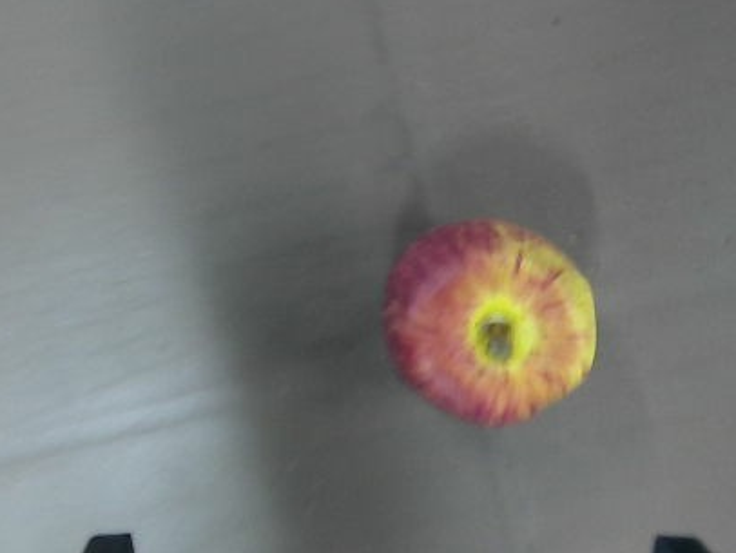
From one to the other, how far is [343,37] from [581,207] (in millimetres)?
110

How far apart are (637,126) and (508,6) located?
66 mm

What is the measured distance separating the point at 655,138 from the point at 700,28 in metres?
0.042

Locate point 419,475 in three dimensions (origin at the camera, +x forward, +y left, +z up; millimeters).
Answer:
(346, -21, -81)

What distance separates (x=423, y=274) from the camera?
0.915 feet

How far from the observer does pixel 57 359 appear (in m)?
0.328

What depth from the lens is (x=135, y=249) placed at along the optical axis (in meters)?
0.323

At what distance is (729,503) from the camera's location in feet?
1.163

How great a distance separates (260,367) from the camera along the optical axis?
0.333 meters

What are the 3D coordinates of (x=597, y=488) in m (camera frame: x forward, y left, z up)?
(0.350, -0.093, -0.086)

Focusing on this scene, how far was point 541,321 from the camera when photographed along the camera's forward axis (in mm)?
277

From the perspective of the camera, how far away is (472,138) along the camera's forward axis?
321 mm

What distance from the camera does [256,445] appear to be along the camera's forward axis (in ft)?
1.112

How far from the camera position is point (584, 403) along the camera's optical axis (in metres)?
0.343

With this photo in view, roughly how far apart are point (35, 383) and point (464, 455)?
0.174 meters

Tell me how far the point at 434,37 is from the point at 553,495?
0.188m

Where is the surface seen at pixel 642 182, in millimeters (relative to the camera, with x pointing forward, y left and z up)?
(327, -104, 36)

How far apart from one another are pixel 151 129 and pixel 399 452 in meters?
0.160
